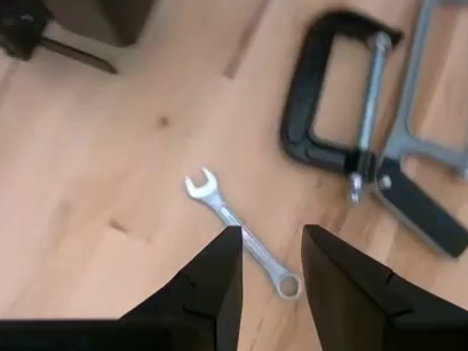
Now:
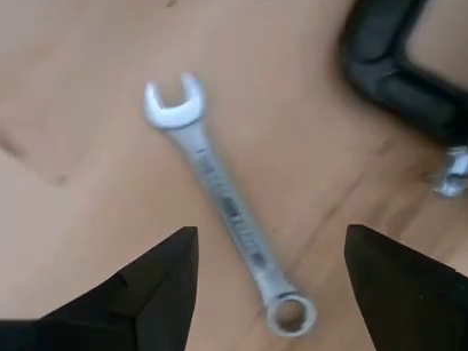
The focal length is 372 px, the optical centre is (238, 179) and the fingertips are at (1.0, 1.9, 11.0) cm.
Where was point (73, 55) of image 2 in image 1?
[143, 171]
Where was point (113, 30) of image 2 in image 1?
[162, 154]
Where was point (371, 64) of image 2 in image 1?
[298, 143]
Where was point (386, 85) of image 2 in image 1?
[308, 152]
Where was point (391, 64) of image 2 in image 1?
[308, 141]
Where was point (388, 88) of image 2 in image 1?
[309, 153]
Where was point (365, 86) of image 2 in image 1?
[298, 155]
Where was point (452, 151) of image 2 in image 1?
[350, 178]
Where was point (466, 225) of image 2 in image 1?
[376, 216]
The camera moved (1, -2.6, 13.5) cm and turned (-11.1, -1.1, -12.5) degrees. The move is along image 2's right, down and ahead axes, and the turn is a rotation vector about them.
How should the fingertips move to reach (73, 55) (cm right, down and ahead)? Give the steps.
Same point in image 1: (143, 171)
Lens distortion: small
Corrected for the turn = (143, 171) rotated by (11.1, 1.1, 12.5) degrees = (160, 78)
Disparity in x = 160 - 73 = 87 px
Pixels from centre = 160 - 238 = -78 px
Depth = (focal length * move right - pixels from centre * move ahead) / disparity = (372 * 1 - (-78) * 13.5) / 87 = (372 - (-1053)) / 87 = 1425 / 87 = 16.4 cm
Right of the camera = (x - centre x) * depth / focal length = (73 - 238) * 16.4 / 372 = -7.3 cm
Down from the camera = (y - centre y) * depth / focal length = (55 - 179) * 16.4 / 372 = -5.5 cm
From the fingertips = (right, down, depth) - fingertips = (-7.3, -5.5, 16.4) - (1.0, 1.9, 11.0) = (-8.3, -7.4, 5.4) cm
Between the fingers? no
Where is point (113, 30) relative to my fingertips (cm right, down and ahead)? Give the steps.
Same point in image 1: (162, 154)
Lens distortion: small
Corrected for the turn = (162, 154) rotated by (11.1, 1.1, 12.5) degrees = (182, 65)
Disparity in x = 182 - 113 = 69 px
Pixels from centre = 182 - 238 = -56 px
Depth = (focal length * move right - pixels from centre * move ahead) / disparity = (372 * 1 - (-56) * 13.5) / 69 = (372 - (-756)) / 69 = 1128 / 69 = 16.3 cm
Right of the camera = (x - centre x) * depth / focal length = (113 - 238) * 16.3 / 372 = -5.5 cm
Down from the camera = (y - centre y) * depth / focal length = (30 - 179) * 16.3 / 372 = -6.5 cm
From the fingertips = (right, down, depth) - fingertips = (-5.5, -6.5, 16.3) - (1.0, 1.9, 11.0) = (-6.5, -8.4, 5.3) cm
Between the fingers? no
